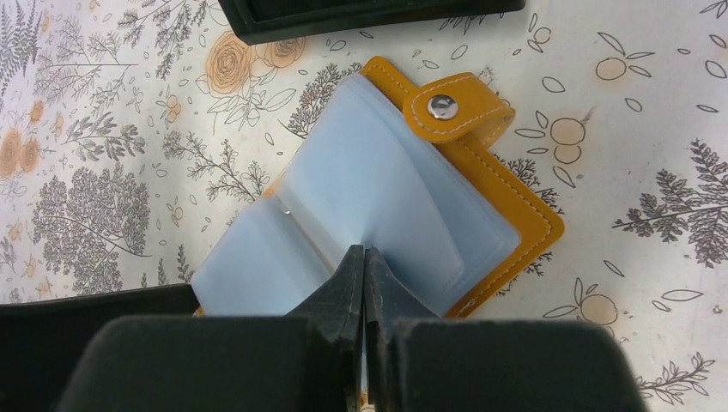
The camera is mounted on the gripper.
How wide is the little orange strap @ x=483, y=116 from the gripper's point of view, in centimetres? approx. 3 centimetres
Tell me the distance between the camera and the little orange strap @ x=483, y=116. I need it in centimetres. approx. 13 centimetres
